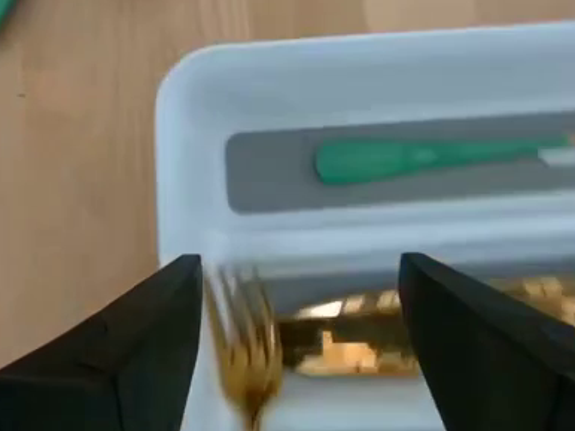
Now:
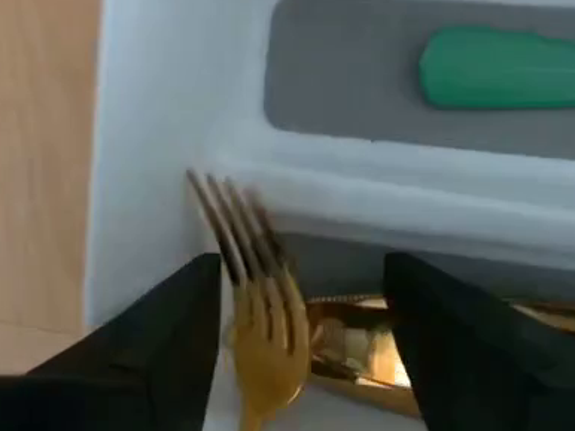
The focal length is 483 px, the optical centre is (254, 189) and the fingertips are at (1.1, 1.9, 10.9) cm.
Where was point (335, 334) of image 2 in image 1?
[300, 334]
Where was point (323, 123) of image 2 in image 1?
[266, 204]
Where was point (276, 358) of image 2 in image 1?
[257, 374]
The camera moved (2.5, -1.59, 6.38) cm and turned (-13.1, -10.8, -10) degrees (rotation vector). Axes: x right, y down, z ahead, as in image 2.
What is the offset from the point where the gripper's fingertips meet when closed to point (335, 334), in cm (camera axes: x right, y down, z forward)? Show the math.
In image 1: (300, 334)
Lens distortion: small
With the camera's turn undone = (300, 334) rotated by (13.1, 10.8, 10) degrees = (374, 236)
Parallax in y = 236 - 334 = -98 px
Pixels from centre = 236 - 189 = 47 px
Depth = (focal length × move down - pixels from centre × move ahead) / parallax = (483 × (-1.59) - 47 × 6.38) / (-98) = (-767.97 - 299.86) / (-98) = -1067.83 / (-98) = 10.9 cm
Right of the camera = (x - centre x) × depth / focal length = (335 - 254) × 10.9 / 483 = 1.8 cm
Down from the camera = (y - centre y) × depth / focal length = (334 - 189) × 10.9 / 483 = 3.3 cm
Offset = (right, down, depth) - fingertips = (1.8, 3.3, 10.9) - (1.1, 1.9, 10.9) = (0.7, 1.4, 0.0) cm
Between the fingers? maybe
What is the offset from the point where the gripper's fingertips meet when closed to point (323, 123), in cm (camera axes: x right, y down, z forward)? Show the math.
In image 1: (266, 204)
Lens distortion: small
With the camera's turn undone = (266, 204) rotated by (13.1, 10.8, 10) degrees = (367, 102)
Parallax in x = 367 - 323 = 44 px
Pixels from centre = 367 - 254 = 113 px
Depth = (focal length × move right - pixels from centre × move ahead) / parallax = (483 × 2.5 - 113 × 6.38) / 44 = (1207.5 - 720.94) / 44 = 486.56 / 44 = 11.1 cm
Right of the camera = (x - centre x) × depth / focal length = (323 - 254) × 11.1 / 483 = 1.6 cm
Down from the camera = (y - centre y) × depth / focal length = (123 - 189) × 11.1 / 483 = -1.5 cm
Offset = (right, down, depth) - fingertips = (1.6, -1.5, 11.1) - (1.1, 1.9, 10.9) = (0.5, -3.4, 0.2) cm
Between the fingers? no
